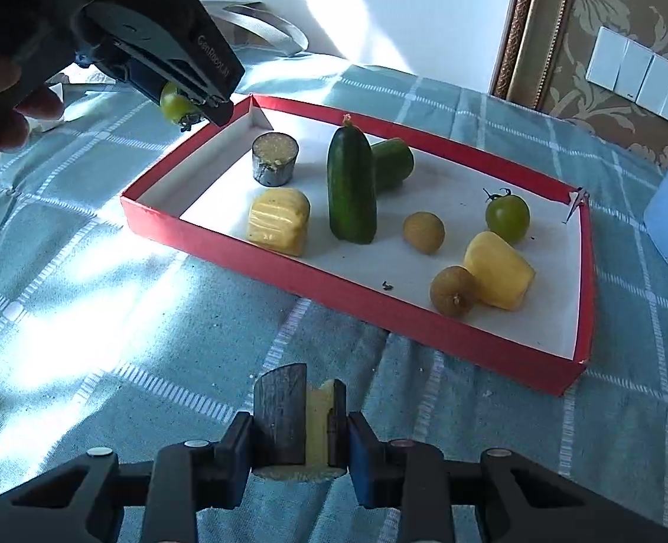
[INFO] farther item, the spot at pixel x=586, y=299 vs the spot at pixel x=81, y=475: the spot at pixel x=586, y=299
[INFO] distance from camera to the spot at pixel x=52, y=370: 8.6 in
[INFO] camera-to-spot at pixel x=123, y=392 distance: 8.5 in
[INFO] camera-to-spot at pixel x=123, y=458 distance: 7.5 in
[INFO] the spot at pixel x=579, y=155 z distance from camera: 17.8 in
[INFO] depth to the spot at pixel x=525, y=281: 10.5 in
[INFO] estimated 3D distance, the spot at pixel x=123, y=458 to the spot at pixel x=579, y=155: 20.9 in
